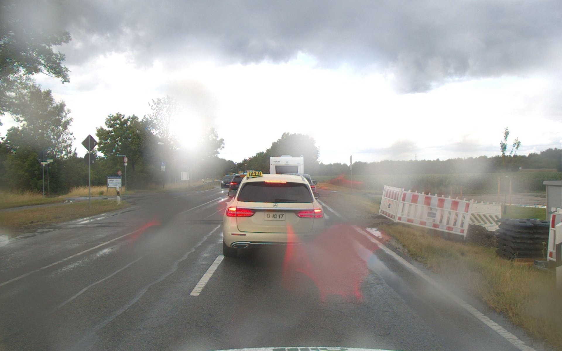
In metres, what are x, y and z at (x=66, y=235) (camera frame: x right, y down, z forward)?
(-5.79, 1.58, 12.48)

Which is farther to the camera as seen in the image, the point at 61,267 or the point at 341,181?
the point at 341,181

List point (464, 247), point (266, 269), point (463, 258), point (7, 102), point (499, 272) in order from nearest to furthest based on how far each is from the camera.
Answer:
point (499, 272), point (266, 269), point (463, 258), point (464, 247), point (7, 102)

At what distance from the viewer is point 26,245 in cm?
1068

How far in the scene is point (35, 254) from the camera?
9.38 m

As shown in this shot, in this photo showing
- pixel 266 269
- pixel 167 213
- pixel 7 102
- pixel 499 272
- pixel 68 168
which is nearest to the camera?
pixel 499 272

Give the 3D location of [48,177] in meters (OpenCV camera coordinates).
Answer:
(-31.41, 0.62, 62.54)

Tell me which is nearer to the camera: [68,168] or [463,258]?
[463,258]

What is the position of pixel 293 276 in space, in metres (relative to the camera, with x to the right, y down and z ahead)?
(0.12, 1.55, 7.40)

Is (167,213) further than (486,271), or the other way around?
(167,213)

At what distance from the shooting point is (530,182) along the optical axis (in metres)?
48.2

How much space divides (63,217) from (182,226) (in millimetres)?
7911

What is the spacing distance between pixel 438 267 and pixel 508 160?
15611 mm

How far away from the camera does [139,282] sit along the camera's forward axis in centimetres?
673

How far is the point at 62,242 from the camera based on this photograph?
1087 centimetres

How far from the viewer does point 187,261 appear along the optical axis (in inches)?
325

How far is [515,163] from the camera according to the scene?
21261 mm

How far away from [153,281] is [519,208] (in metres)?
22.6

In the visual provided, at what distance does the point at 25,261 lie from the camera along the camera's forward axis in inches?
335

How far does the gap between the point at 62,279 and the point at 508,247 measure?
8903 millimetres

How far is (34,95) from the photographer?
88.6ft

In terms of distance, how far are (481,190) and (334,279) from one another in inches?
1707

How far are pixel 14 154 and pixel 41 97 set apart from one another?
128 feet
